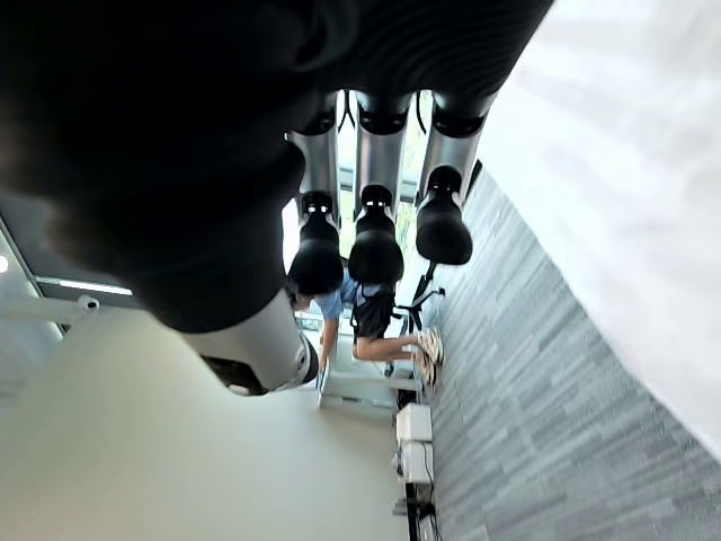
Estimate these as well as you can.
Prompt: How much is the distance from pixel (652, 169) to pixel (653, 488)? Give it in cm.
Response: 82.1 cm

Prompt: Which is nearer to us in this shot, pixel (652, 169) or pixel (291, 127)?
Response: pixel (291, 127)

Prompt: How far does the camera sit from pixel (426, 25)? Give it in cm.
Response: 7.5 cm

Prompt: Please compare pixel (437, 35) and pixel (671, 469) and say which is nearer to the camera.
Response: pixel (437, 35)

